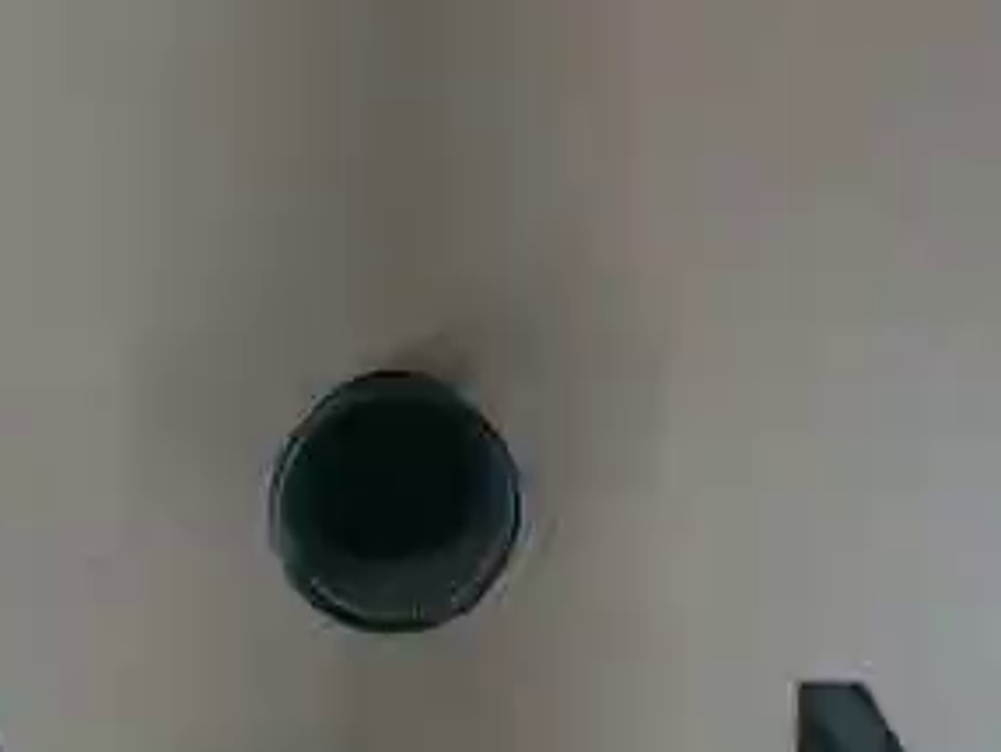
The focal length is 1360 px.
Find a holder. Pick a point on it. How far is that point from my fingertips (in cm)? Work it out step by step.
Where the fingertips would meet: at (409, 694), depth ≈ 15.6 cm
Holder: at (397, 494), depth ≈ 55.5 cm
Forward = object depth - fingertip depth = 55.5 - 15.6 = 39.9 cm
Right of the fingertips ≈ -2.7 cm
Down from the fingertips ≈ 5.8 cm
Total distance = sqrt(forward^2 + right^2 + down^2) = sqrt(39.9^2 + (-2.7)^2 + 5.8^2) = 40.4 cm
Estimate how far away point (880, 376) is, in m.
0.590
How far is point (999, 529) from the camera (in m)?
0.590
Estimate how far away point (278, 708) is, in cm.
57.1
